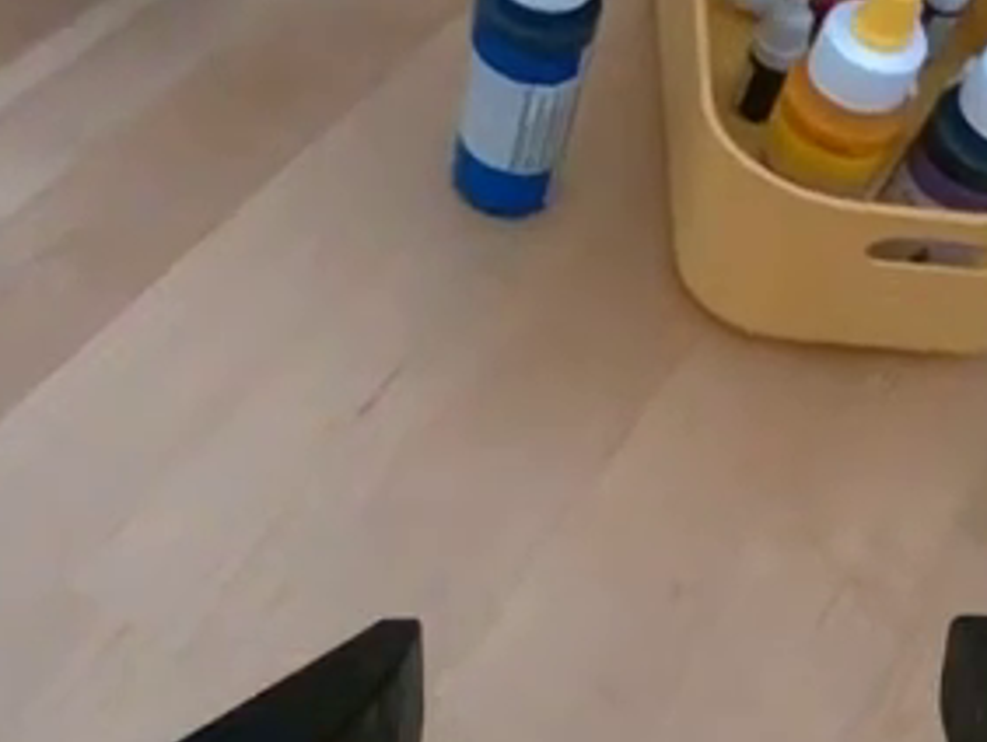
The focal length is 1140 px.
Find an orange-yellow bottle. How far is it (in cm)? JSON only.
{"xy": [852, 89], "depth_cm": 28.9}
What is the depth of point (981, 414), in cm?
35.7
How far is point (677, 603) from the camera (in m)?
0.311
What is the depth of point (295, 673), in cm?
8.9
